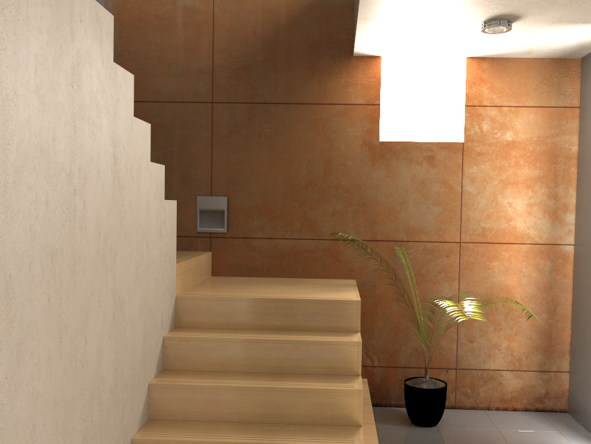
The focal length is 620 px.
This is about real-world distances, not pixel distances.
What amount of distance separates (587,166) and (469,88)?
0.97 m

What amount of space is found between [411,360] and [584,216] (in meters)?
1.56

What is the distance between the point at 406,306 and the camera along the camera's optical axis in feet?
14.5

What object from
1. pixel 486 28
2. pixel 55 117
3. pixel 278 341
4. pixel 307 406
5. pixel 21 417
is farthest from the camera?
pixel 486 28

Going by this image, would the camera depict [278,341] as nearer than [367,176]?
Yes

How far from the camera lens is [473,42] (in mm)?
3975

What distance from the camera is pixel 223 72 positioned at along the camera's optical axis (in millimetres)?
4481

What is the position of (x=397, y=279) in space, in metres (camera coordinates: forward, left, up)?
(4.07, -0.67, -0.38)

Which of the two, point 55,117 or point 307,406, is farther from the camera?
point 307,406

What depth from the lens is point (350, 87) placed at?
14.5 feet

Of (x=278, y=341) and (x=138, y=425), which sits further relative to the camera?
(x=278, y=341)

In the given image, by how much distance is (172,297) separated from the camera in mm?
3461

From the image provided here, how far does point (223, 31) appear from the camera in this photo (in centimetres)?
448

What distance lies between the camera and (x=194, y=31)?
4.49m

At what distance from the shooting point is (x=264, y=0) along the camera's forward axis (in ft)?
14.6

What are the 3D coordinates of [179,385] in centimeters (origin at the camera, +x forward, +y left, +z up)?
(302, 57, -80)

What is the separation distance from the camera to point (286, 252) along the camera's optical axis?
14.7ft

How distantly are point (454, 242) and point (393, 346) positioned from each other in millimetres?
868

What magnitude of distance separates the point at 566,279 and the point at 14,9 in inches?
153

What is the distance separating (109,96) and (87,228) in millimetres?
554

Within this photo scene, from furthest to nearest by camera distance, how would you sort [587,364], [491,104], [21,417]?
[491,104] > [587,364] > [21,417]

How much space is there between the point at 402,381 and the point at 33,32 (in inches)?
137

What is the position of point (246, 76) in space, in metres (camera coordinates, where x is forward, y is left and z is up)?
(4.47, 0.35, 1.04)
